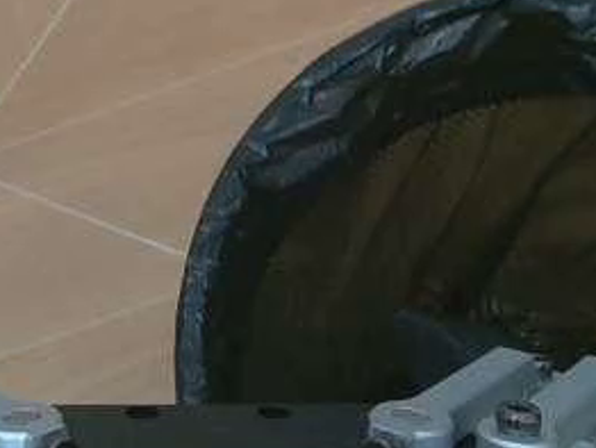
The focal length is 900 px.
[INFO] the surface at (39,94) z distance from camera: 60 centimeters
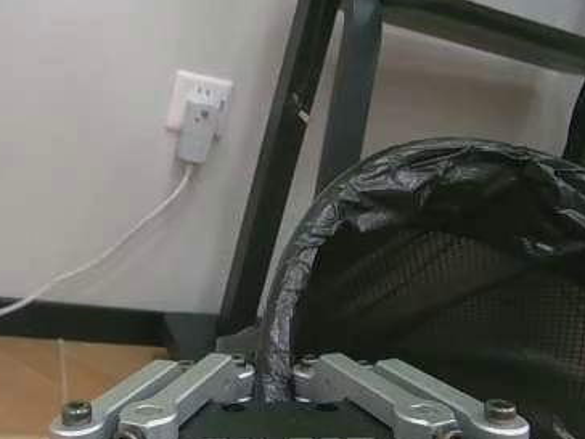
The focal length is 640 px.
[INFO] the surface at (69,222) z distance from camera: 90 centimeters
